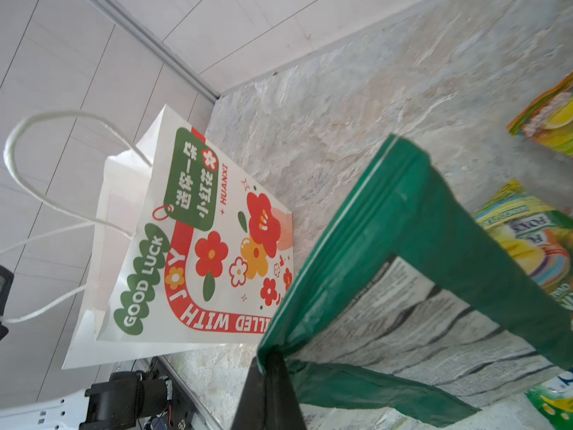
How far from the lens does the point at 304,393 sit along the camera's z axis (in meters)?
0.110

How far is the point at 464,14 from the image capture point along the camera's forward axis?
0.376m

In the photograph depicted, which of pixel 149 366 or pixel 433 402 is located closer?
pixel 433 402

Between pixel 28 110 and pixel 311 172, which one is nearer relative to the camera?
pixel 311 172

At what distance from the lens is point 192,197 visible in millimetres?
236

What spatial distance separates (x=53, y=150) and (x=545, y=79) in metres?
0.881

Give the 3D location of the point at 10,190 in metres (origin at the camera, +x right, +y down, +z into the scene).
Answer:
(-0.627, -0.054, 0.500)

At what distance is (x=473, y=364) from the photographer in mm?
136

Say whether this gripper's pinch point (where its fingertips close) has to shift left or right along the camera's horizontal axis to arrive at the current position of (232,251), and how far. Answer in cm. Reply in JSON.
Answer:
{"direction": "left", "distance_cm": 5.6}

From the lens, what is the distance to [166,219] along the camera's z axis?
21.0cm

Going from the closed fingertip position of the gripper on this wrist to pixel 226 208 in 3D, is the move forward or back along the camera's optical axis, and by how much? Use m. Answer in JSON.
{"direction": "forward", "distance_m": 0.185}

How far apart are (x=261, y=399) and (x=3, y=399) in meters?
0.893

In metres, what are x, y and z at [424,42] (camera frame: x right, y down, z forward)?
(0.205, -0.240, 0.400)

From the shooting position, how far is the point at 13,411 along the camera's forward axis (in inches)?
11.98

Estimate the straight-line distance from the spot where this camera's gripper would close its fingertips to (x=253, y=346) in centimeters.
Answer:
35.3

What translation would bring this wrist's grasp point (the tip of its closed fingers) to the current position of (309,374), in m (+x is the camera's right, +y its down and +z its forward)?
(0.019, 0.010, 0.014)

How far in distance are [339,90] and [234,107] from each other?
0.350 metres

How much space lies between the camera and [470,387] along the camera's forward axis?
0.518 feet

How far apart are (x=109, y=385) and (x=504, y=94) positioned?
2.308ft

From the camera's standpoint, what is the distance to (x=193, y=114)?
2.616 feet

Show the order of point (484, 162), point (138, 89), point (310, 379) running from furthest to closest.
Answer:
point (138, 89), point (484, 162), point (310, 379)

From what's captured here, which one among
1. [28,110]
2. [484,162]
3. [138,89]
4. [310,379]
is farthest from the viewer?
[138,89]

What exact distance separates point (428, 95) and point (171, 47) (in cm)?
68.3

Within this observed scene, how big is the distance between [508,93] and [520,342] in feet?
0.975

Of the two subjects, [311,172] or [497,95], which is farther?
[311,172]

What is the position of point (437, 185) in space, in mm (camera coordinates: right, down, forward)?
(40, -7, 70)

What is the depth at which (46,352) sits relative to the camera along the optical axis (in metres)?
0.557
